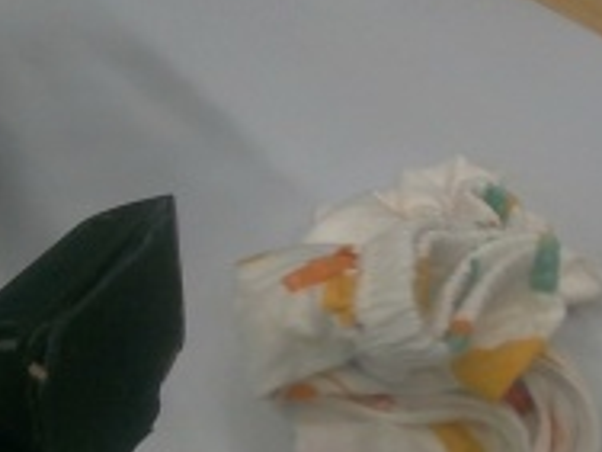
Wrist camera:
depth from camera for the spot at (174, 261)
It's roughly 90 mm from the lens.
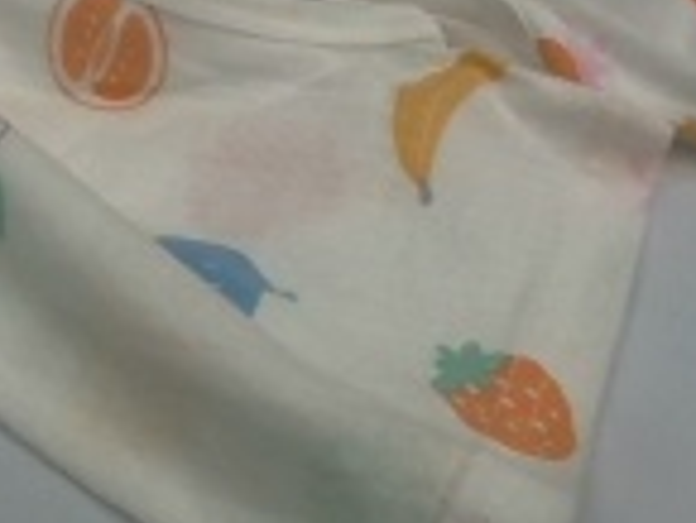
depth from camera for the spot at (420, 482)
It's roughly 149 mm from the lens.
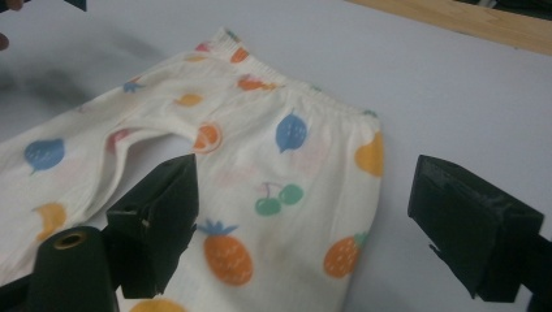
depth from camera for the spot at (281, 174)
It's roughly 191 mm from the lens.
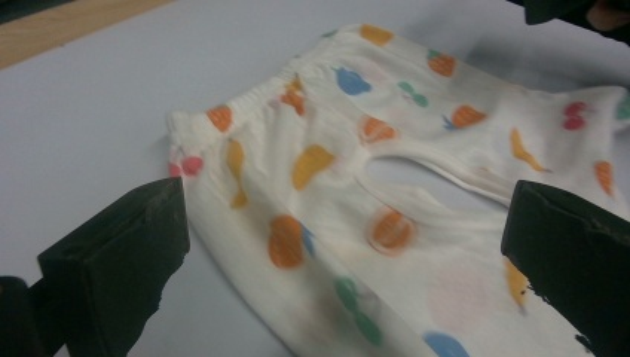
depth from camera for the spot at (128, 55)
It's roughly 252 mm from the lens.
